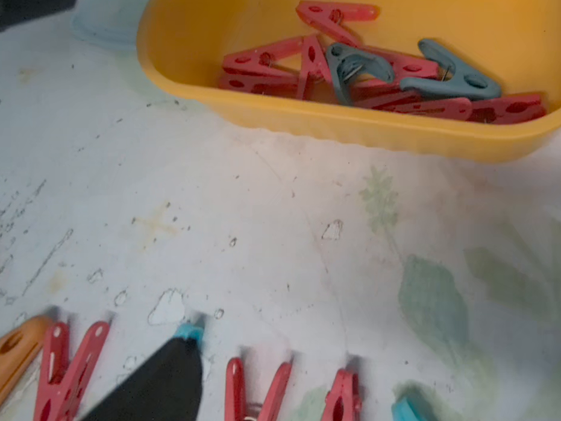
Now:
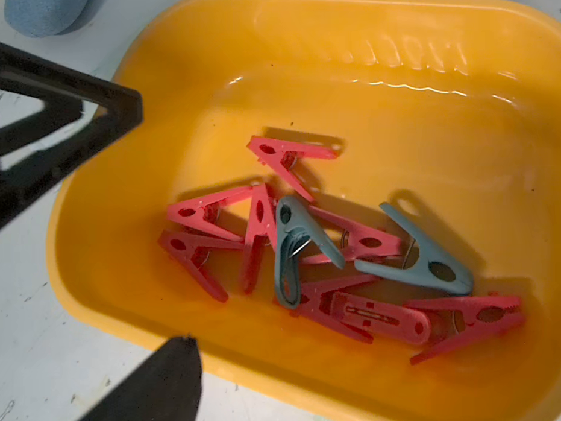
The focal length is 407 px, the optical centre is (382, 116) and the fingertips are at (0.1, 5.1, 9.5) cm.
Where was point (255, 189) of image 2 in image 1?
[305, 39]
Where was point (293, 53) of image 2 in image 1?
out of view
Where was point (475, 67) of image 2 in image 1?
out of view
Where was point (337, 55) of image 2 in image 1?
out of view
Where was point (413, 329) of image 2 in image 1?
[456, 110]
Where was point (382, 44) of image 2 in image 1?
out of view
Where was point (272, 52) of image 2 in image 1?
out of view
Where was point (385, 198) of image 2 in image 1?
[418, 45]
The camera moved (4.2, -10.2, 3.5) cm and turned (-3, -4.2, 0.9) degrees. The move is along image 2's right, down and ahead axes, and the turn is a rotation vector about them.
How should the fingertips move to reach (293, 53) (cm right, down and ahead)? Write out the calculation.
In image 1: out of view, so can't triangulate
Estimated depth ~ 26.2 cm
Right of the camera ~ -5.8 cm
Down from the camera ~ -3.8 cm
From the fingertips = (right, down, depth) - fingertips = (-5.8, -3.8, 26.2) - (0.1, 5.1, 9.5) = (-5.9, -8.9, 16.7) cm
If I closed now, would that point be between the fingertips? no
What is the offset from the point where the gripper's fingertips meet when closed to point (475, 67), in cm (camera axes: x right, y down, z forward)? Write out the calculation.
In image 1: out of view, so can't triangulate
Estimated depth ~ 22.7 cm
Right of the camera = (x - centre x) * depth / focal length = (475 - 382) * 22.7 / 407 = 5.2 cm
Down from the camera = (y - centre y) * depth / focal length = (67 - 116) * 22.7 / 407 = -2.7 cm
From the fingertips = (right, down, depth) - fingertips = (5.2, -2.7, 22.7) - (0.1, 5.1, 9.5) = (5.1, -7.8, 13.2) cm
If I closed now, would that point be between the fingertips? no
